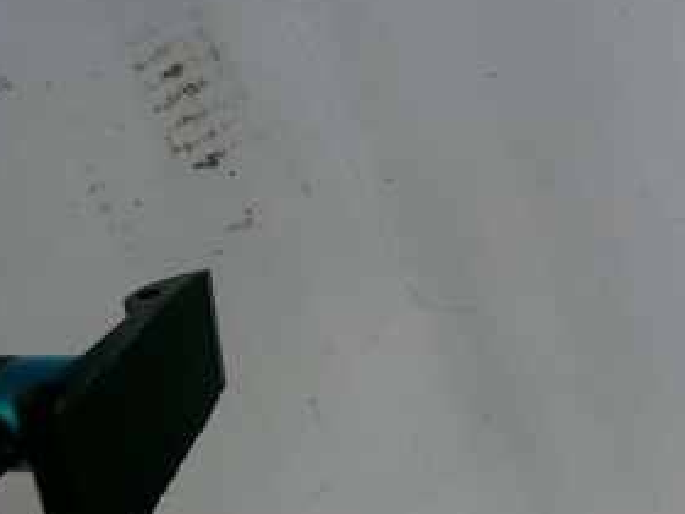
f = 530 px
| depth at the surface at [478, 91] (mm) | 255 |
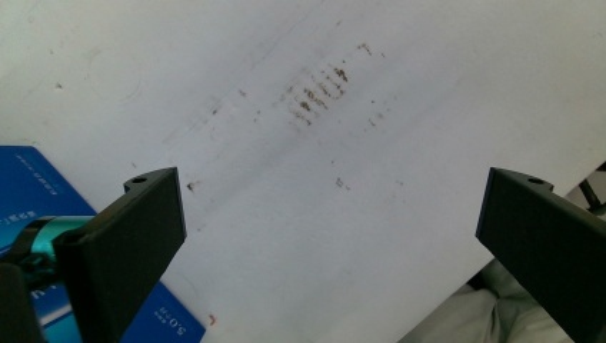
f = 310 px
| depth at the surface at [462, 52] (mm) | 297 |
